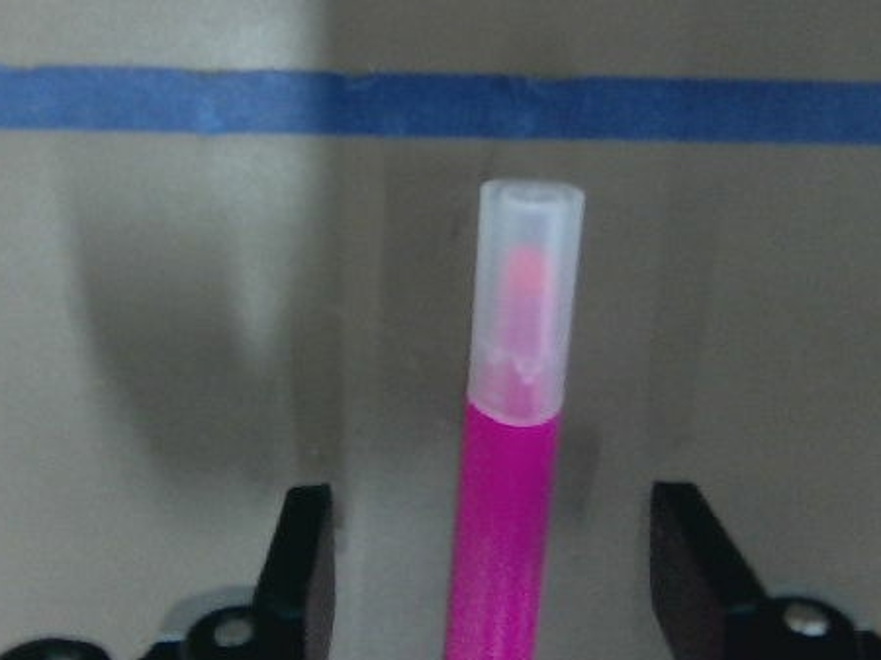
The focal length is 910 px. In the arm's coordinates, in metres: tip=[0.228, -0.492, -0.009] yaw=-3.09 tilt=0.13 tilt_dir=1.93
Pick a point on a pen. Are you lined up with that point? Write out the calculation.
Pen: pixel (529, 218)
Where the gripper would land: (490, 532)
Gap right in the image ≈ 0.005 m
Gap up in the image ≈ 0.059 m
Image right, in the arm's axes = (cos(yaw), sin(yaw)) = (cos(-3.09), sin(-3.09)) = (-0.999, -0.052)
Image up, in the arm's axes = (-sin(yaw), cos(yaw)) = (0.052, -0.999)
Move = gap right × image right + gap up × image up = 0.005 × (-0.999, -0.052) + 0.059 × (0.052, -0.999) = (-0.002, -0.059) m
Target = tip + move = (0.228, -0.492) + (-0.002, -0.059) = (0.226, -0.551) m
Distance to move = √((-0.002)² + (-0.059)²) = 0.059 m
Lined up (within 0.02 m)? 0.059 ≥ 0.02, so no
